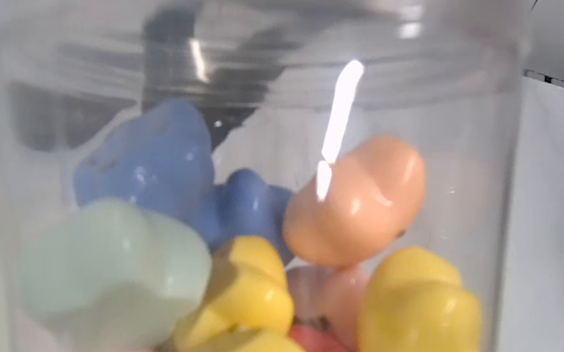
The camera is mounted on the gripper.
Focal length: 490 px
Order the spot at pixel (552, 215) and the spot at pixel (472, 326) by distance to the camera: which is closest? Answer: the spot at pixel (472, 326)
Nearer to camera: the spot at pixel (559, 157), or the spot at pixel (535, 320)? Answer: the spot at pixel (535, 320)
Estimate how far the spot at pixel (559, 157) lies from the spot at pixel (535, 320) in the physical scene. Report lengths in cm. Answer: 19.9 cm
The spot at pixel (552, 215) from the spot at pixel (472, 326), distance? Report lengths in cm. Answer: 45.5 cm
